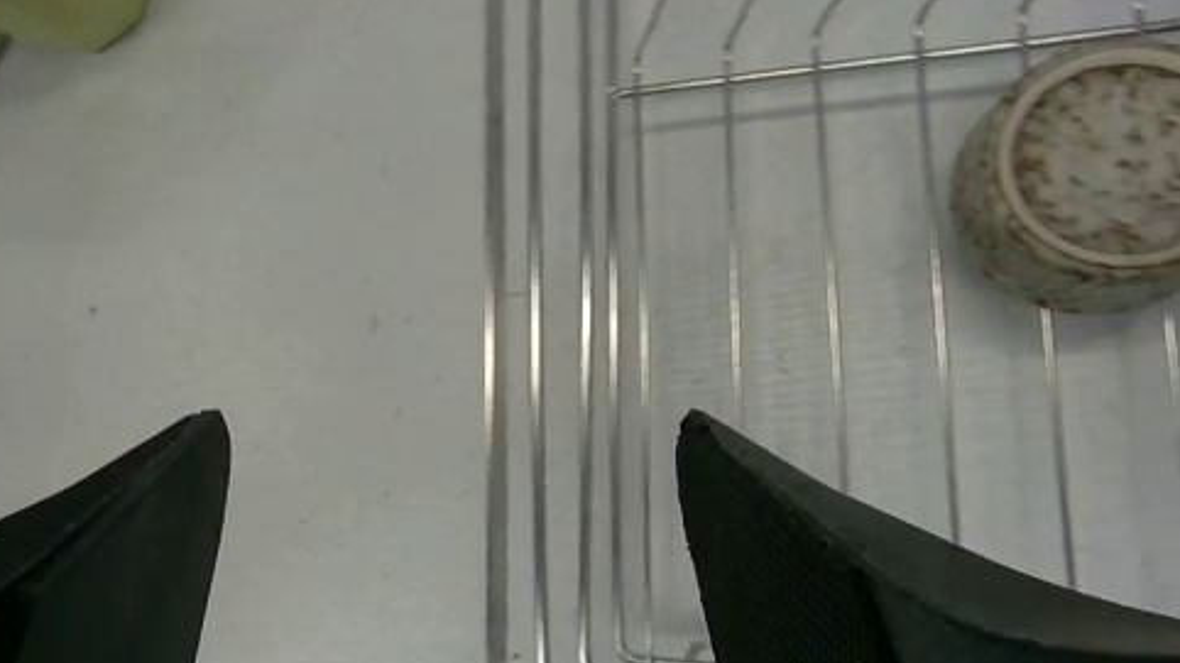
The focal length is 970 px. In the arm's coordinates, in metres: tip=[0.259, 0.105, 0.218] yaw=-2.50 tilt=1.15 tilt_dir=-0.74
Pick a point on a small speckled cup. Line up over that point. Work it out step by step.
Small speckled cup: at (1085, 179)
Spot straight below the gripper: (683, 483)
Gap right in the picture ≈ 0.118 m
Gap up in the picture ≈ 0.071 m
Picture right, in the arm's axes = (cos(yaw), sin(yaw)) = (cos(-2.50), sin(-2.50)) = (-0.801, -0.598)
Picture up, in the arm's axes = (-sin(yaw), cos(yaw)) = (0.598, -0.801)
Move = gap right × picture right + gap up × picture up = 0.118 × (-0.801, -0.598) + 0.071 × (0.598, -0.801) = (-0.052, -0.127) m
Target = tip + move = (0.259, 0.105) + (-0.052, -0.127) = (0.207, -0.022) m
Length of the move = √((-0.052)² + (-0.127)²) = 0.137 m
Already lined up (within 0.02 m)? 0.137 ≥ 0.02, so no
